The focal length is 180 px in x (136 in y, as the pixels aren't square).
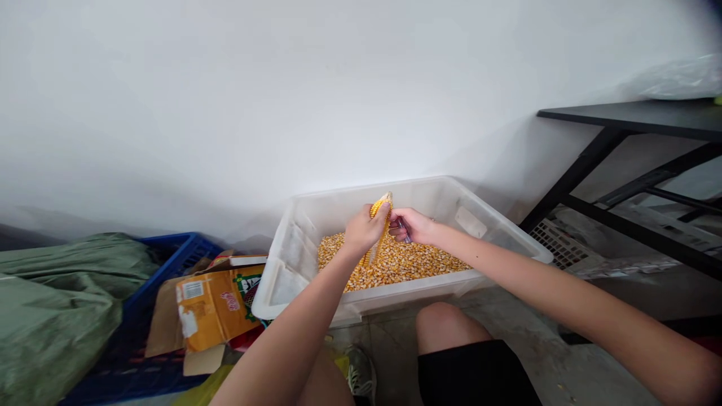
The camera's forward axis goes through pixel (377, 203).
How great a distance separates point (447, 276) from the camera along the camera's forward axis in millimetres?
282

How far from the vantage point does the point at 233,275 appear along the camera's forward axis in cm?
52.4

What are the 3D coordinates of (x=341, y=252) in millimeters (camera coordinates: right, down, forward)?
(-54, 99, 271)

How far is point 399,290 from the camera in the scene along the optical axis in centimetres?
27.2

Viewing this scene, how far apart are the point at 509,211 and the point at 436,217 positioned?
41.4 cm

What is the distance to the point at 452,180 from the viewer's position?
52.3 cm

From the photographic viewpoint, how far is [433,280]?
0.918ft

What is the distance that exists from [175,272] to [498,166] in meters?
1.183

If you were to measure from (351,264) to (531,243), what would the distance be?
334 mm

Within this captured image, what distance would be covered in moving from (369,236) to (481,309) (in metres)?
0.737

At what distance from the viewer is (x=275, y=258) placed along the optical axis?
33.7 centimetres

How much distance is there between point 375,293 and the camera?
0.271 metres

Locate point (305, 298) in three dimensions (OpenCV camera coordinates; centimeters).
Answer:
(-8.9, 15.8, 22.4)

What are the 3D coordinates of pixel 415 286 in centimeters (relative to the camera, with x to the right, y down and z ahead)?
(5.9, 17.0, 27.4)

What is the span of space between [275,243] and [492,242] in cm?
48.5

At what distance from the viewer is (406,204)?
633 mm

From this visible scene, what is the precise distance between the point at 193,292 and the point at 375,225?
0.508 metres

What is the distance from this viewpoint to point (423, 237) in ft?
1.079
